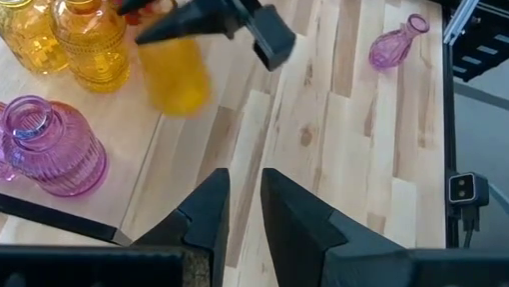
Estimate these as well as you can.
**If the ribbed pink vase at 52,147 got shoved toward the small vase at 391,44, would it move to the right from the camera's view?**
Yes.

**With the gripper at the image centre, which of its sides is less likely to bump the ribbed pink vase at 52,147, left or right?**
Right.

**Applying a synthetic depth-of-field filter focused right near the lens, which would lose more detail, the small vase at 391,44 or the ribbed pink vase at 52,147?**
The small vase.

**If the image is covered over from the bottom upward, is the ribbed pink vase at 52,147 hidden before the small vase at 391,44?**
Yes.

